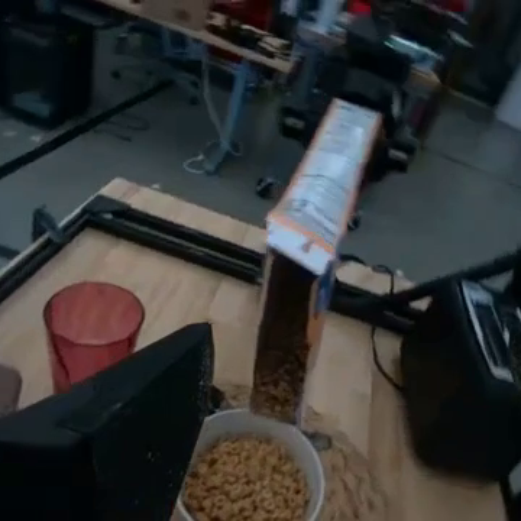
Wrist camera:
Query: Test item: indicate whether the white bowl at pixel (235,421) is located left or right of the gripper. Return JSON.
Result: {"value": "left"}
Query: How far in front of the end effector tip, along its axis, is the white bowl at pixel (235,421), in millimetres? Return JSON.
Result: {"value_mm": 323}
